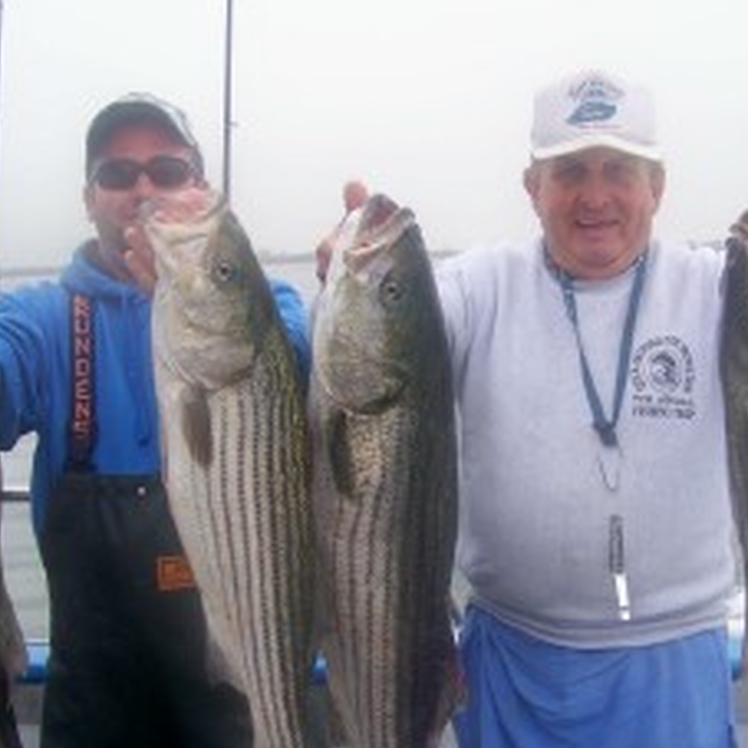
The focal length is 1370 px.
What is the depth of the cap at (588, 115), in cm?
184.0
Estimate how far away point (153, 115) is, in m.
1.885
